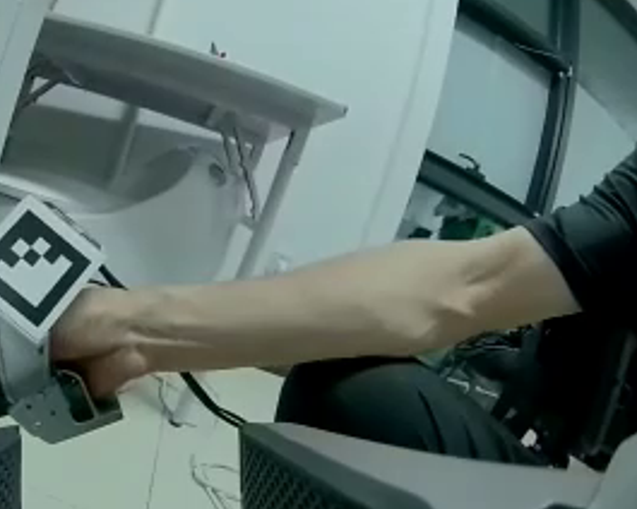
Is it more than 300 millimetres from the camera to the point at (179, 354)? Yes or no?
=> No
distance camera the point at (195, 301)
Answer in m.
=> 0.234 metres
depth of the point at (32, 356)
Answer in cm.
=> 15.3 centimetres
